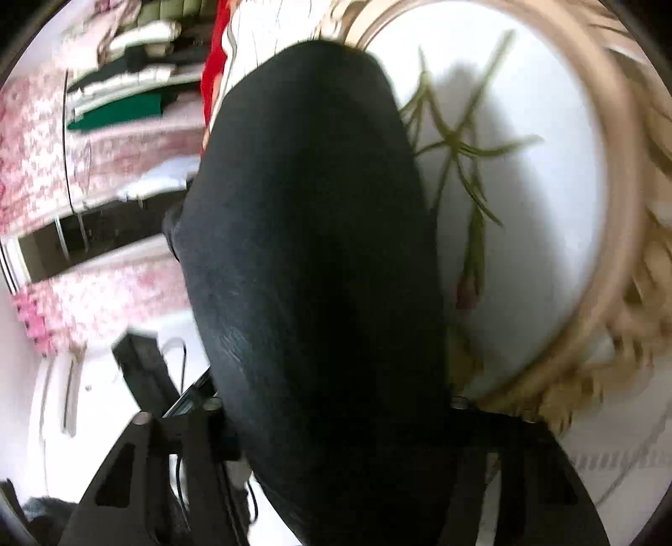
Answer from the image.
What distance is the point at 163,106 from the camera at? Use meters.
1.019
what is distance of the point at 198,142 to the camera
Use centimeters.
143.9
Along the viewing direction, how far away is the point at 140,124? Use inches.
39.8
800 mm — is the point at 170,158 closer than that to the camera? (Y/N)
N
